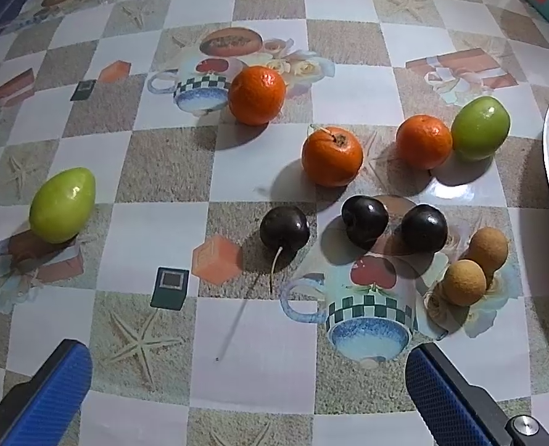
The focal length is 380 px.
[INFO] the spot at pixel (58, 366) camera range (cm): 8.4
[INFO] lens-to-green fruit at (478, 127) distance (cm): 21.6
[INFO] the spot at pixel (256, 66) z distance from camera (cm): 23.8
[INFO] camera proximity the spot at pixel (86, 62) vs the spot at pixel (341, 291): spot at pixel (341, 291)
[INFO] the green fruit at (478, 127) to the spot at pixel (58, 366) straight line (cm): 25.3
[INFO] depth at the spot at pixel (105, 430) (cm): 17.8
[INFO] the spot at pixel (395, 260) depth (from camera) (cm): 21.5
